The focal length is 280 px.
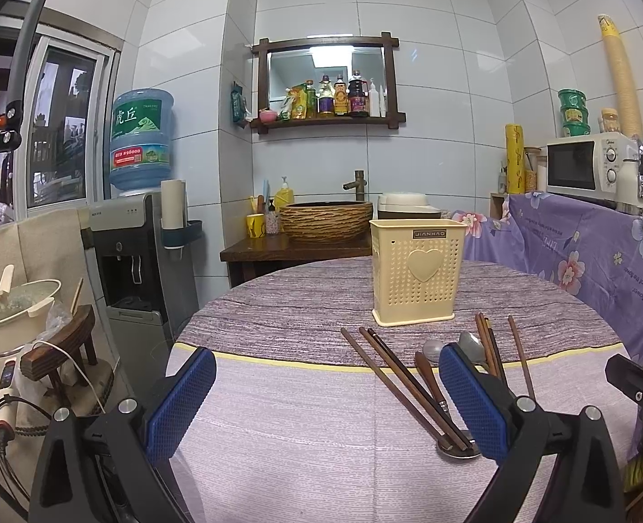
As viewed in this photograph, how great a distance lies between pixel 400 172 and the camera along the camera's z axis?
52.54 inches

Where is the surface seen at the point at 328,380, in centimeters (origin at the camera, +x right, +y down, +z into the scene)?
(0.8, 13.7, 29.9)

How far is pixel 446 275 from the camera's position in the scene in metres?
0.396

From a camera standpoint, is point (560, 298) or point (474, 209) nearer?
point (560, 298)

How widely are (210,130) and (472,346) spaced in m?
1.115

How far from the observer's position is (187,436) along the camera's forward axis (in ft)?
0.673

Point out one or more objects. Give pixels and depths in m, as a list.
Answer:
- round table (281, 462): 0.187 m

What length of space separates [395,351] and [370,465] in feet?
0.599

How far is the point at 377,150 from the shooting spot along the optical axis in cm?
131.5

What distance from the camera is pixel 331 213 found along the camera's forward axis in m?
0.981

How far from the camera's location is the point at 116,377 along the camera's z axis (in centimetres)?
88.9

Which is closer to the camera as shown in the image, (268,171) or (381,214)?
(381,214)

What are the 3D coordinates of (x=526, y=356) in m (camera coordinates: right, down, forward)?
(0.277, 0.127, 0.285)

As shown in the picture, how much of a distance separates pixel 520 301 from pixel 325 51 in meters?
1.484

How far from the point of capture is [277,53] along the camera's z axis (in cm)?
121.3

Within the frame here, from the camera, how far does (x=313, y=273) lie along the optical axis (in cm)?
68.8

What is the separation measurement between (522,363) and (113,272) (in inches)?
48.39

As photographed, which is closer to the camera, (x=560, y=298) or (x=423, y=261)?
(x=423, y=261)
